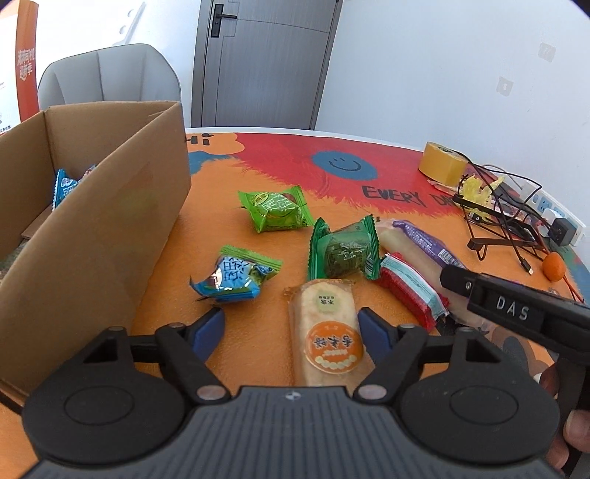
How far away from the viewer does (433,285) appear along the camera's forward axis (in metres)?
0.178

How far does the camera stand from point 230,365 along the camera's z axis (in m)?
0.142

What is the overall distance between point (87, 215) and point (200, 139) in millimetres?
323

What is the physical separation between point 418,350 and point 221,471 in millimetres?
69

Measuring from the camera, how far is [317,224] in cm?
20.3

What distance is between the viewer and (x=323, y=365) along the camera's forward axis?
0.408ft

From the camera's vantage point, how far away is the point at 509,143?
56.0 centimetres

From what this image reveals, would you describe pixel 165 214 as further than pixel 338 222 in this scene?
No

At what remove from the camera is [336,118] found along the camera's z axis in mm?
1561

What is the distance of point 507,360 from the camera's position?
0.206 ft

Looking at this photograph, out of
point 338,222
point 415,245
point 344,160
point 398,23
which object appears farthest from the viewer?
point 398,23

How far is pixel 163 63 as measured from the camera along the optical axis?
62.6 cm

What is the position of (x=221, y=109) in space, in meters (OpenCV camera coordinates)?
(-0.469, -0.920, 1.634)

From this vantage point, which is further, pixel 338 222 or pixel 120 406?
pixel 338 222

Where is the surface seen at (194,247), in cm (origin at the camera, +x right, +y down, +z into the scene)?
(-7.6, 0.0, 20.7)

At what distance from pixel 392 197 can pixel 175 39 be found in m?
1.704

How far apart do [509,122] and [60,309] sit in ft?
3.053

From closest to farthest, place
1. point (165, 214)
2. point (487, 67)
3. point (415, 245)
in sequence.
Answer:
point (165, 214)
point (415, 245)
point (487, 67)

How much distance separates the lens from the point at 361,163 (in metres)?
0.386

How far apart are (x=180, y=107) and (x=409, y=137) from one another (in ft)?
3.465

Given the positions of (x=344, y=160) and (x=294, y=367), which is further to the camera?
(x=344, y=160)

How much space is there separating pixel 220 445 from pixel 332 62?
6.389 feet

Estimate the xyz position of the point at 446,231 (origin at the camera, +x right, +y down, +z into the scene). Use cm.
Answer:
(18.4, -1.9, 29.1)
